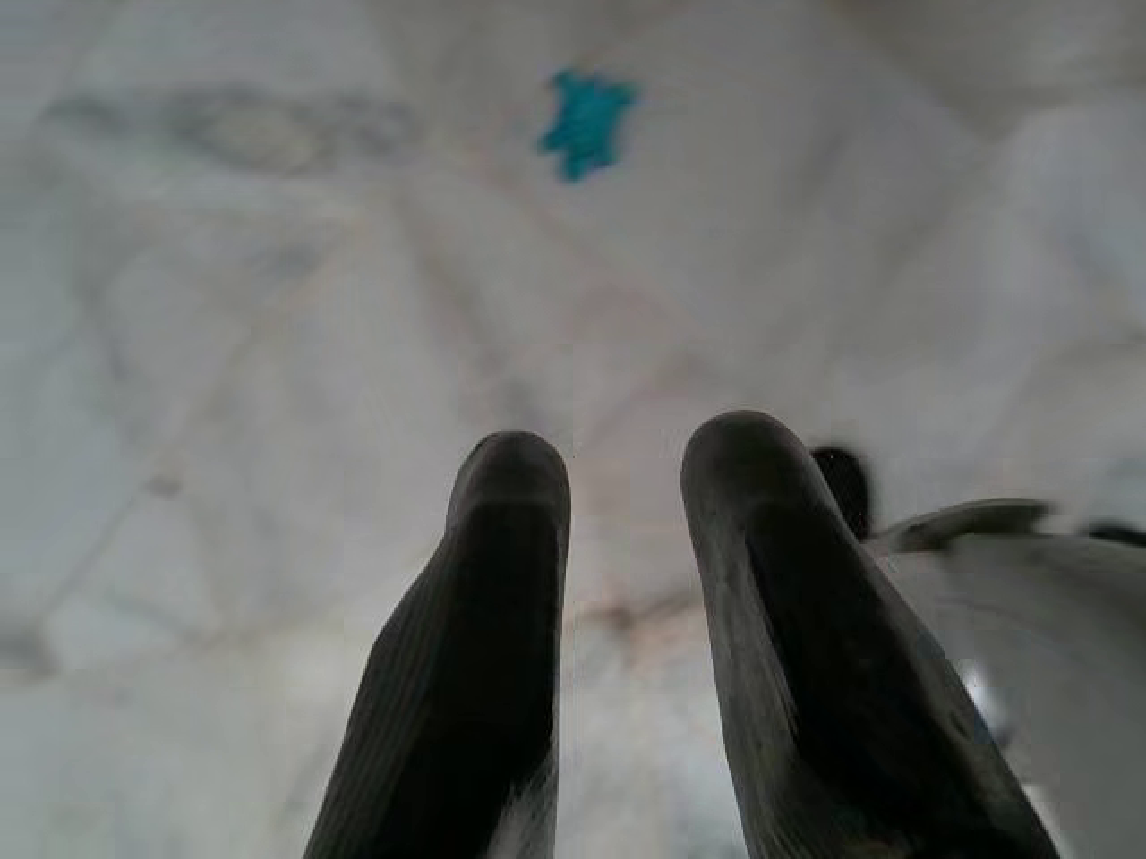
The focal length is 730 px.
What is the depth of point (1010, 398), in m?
0.603
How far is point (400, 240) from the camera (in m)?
0.654
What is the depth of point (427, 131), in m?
0.647
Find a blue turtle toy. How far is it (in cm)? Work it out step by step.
Pixel: (595, 102)
Edge pixels: (568, 181), (597, 78)
Apparent span = √((597 − 568)² + (181 − 78)²) = 107 px
Actual span ≈ 9.0 cm
Distance = focal length × actual span / apparent span = 730 × 9.0 / 107 = 61.4 cm
